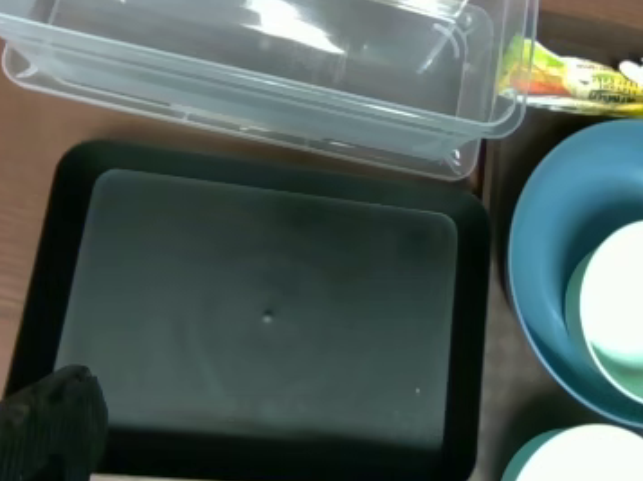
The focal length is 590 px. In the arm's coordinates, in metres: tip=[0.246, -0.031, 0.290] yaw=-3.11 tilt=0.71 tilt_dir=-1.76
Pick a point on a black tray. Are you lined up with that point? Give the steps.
Black tray: at (258, 292)
Going straight down, the gripper lands at: (283, 342)
Gap right in the image ≈ -0.018 m
Gap up in the image ≈ 0.032 m
Image right, in the arm's axes = (cos(yaw), sin(yaw)) = (cos(-3.11), sin(-3.11)) = (-1.000, -0.032)
Image up, in the arm's axes = (-sin(yaw), cos(yaw)) = (0.032, -1.000)
Move = gap right × image right + gap up × image up = -0.018 × (-1.000, -0.032) + 0.032 × (0.032, -1.000) = (0.019, -0.031) m
Target = tip + move = (0.246, -0.031) + (0.019, -0.031) = (0.265, -0.062) m
Distance to move = √(0.019² + (-0.031)²) = 0.036 m
Lined up (within 0.02 m)? 0.036 ≥ 0.02, so no
